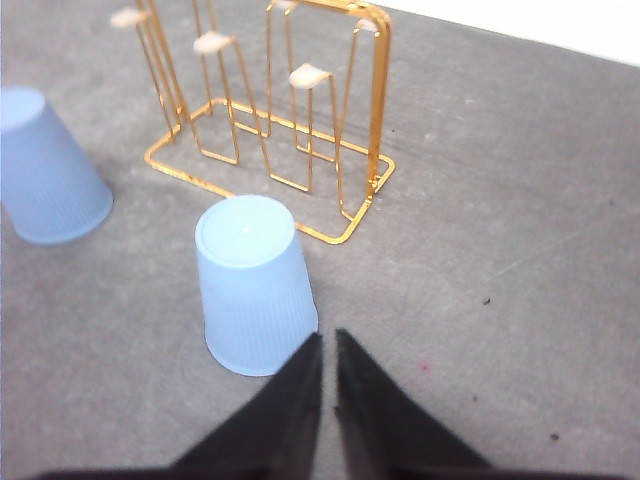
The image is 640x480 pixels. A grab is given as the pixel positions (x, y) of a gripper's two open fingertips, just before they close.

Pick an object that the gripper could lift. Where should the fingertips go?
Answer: [[182, 285], [318, 257]]

